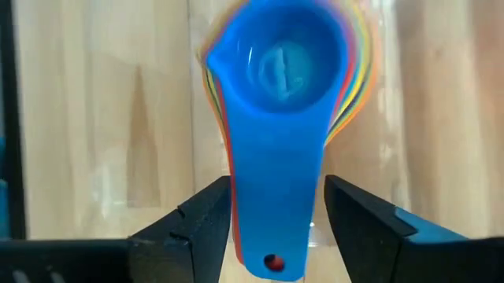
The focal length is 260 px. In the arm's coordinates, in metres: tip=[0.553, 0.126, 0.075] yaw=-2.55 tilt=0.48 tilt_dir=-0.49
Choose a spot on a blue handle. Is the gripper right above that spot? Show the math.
Blue handle: pixel (275, 228)
Going straight down, the gripper lands at: (282, 186)
Gap right in the image ≈ -0.002 m
Gap up in the image ≈ -0.018 m
Image right, in the arm's axes = (cos(yaw), sin(yaw)) = (cos(-2.55), sin(-2.55)) = (-0.830, -0.558)
Image up, in the arm's axes = (-sin(yaw), cos(yaw)) = (0.558, -0.830)
Move = gap right × image right + gap up × image up = -0.002 × (-0.830, -0.558) + (-0.018) × (0.558, -0.830) = (-0.008, 0.016) m
Goal = tip + move = (0.553, 0.126) + (-0.008, 0.016) = (0.545, 0.142) m
Length of the move = √((-0.008)² + 0.016²) = 0.018 m
Lined up (within 0.02 m)? 0.018 < 0.02, so yes
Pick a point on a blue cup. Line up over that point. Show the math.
Blue cup: pixel (287, 64)
Going straight down, the gripper lands at: (282, 186)
Gap right in the image ≈ 0.004 m
Gap up in the image ≈ 0.048 m
Image right, in the arm's axes = (cos(yaw), sin(yaw)) = (cos(-2.55), sin(-2.55)) = (-0.830, -0.558)
Image up, in the arm's axes = (-sin(yaw), cos(yaw)) = (0.558, -0.830)
Move = gap right × image right + gap up × image up = 0.004 × (-0.830, -0.558) + 0.048 × (0.558, -0.830) = (0.023, -0.042) m
Goal = tip + move = (0.553, 0.126) + (0.023, -0.042) = (0.576, 0.084) m
Length of the move = √(0.023² + (-0.042)²) = 0.048 m
Lined up before the move (within 0.02 m)? 0.048 ≥ 0.02, so no
